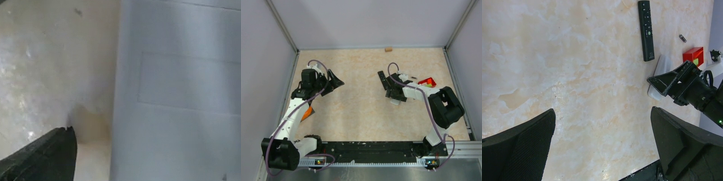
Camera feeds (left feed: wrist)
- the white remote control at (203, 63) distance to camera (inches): 4.8
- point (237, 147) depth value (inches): 5.1
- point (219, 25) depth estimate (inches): 4.6
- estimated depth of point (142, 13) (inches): 4.7
